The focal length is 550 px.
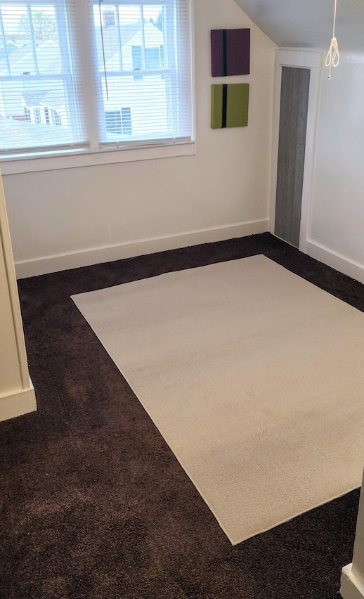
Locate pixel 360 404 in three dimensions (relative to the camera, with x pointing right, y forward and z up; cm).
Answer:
(84, 257, -49)

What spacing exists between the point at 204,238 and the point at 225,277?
2.33 ft

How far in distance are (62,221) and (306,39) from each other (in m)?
2.13

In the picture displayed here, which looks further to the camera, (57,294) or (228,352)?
(57,294)

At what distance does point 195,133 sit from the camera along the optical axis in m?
4.17

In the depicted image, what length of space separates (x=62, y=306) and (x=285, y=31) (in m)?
2.47

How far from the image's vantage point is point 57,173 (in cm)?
383

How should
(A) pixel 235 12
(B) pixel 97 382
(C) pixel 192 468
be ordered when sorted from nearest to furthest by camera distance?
(C) pixel 192 468 → (B) pixel 97 382 → (A) pixel 235 12

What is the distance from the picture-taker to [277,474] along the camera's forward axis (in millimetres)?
2185

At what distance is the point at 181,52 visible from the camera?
3920mm

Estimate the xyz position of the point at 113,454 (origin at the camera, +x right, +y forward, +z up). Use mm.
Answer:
(-287, 2319, -650)

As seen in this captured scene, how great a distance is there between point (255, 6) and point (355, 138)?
1170 millimetres

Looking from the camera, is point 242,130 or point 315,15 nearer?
point 315,15

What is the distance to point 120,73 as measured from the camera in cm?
380

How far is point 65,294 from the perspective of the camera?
3706 millimetres

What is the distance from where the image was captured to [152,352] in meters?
3.04

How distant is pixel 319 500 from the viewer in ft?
6.75

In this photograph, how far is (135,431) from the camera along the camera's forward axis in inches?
96.6

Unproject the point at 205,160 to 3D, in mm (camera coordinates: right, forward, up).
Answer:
(185, 4285, 1089)

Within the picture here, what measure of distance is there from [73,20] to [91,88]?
43 cm

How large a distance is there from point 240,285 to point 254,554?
2.16 m

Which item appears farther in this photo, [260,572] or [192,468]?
[192,468]

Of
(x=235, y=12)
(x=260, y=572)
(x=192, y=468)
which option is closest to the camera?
(x=260, y=572)
